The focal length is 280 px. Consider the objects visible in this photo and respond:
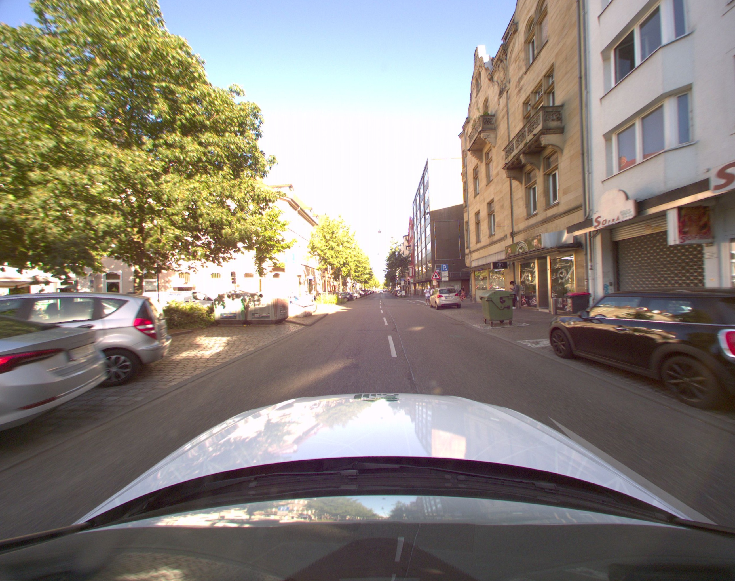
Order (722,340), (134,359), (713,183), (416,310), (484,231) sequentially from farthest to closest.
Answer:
(484,231) > (416,310) > (713,183) > (134,359) > (722,340)

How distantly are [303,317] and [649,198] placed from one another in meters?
14.1

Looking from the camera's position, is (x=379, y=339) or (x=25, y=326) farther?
(x=379, y=339)

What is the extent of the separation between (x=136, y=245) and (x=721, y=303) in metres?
15.1

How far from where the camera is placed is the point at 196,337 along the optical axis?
9355mm

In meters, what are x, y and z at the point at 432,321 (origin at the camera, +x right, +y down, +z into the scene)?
(2.88, 1.53, 13.21)

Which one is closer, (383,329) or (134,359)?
(134,359)

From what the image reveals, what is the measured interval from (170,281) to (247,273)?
721 cm

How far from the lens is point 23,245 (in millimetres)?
6490

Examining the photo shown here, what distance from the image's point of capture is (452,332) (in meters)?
9.92

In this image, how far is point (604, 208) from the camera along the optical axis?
8.63m

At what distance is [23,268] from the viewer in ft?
23.6

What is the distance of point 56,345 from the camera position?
2.86 m

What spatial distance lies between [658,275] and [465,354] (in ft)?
30.9

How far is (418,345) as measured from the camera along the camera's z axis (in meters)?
7.43

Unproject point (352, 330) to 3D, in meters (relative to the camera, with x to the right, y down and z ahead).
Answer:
(-0.76, 1.58, 10.52)

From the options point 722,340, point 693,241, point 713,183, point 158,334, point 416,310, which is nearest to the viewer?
point 722,340

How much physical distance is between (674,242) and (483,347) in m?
5.36

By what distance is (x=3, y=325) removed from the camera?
9.30 feet

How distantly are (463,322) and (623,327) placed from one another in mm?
8250

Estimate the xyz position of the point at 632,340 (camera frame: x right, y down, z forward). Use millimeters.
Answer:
(3946, 768, 4174)

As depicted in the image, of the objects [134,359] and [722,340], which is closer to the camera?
[722,340]

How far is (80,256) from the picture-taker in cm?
722
